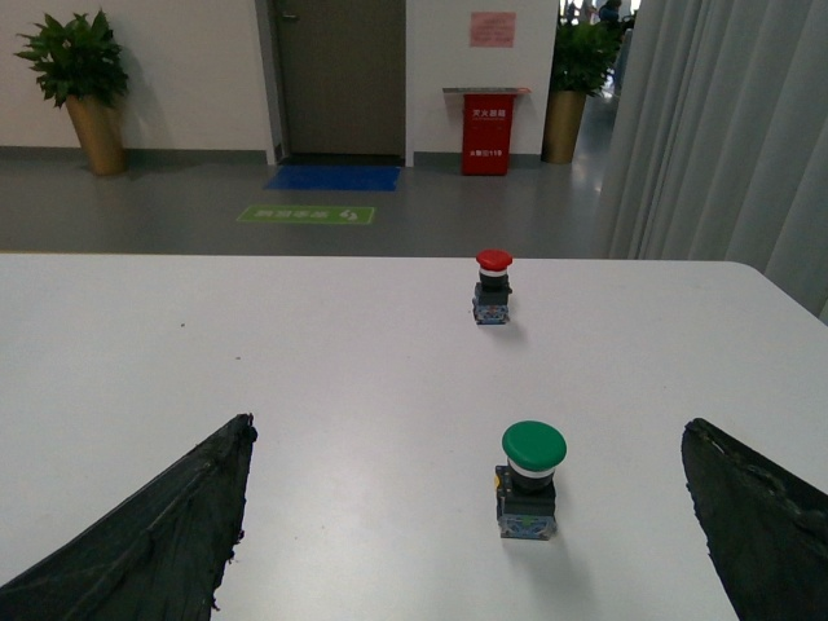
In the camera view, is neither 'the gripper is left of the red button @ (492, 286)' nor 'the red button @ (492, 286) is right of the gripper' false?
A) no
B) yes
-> B)
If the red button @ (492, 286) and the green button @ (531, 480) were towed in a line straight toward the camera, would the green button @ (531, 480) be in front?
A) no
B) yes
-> B)
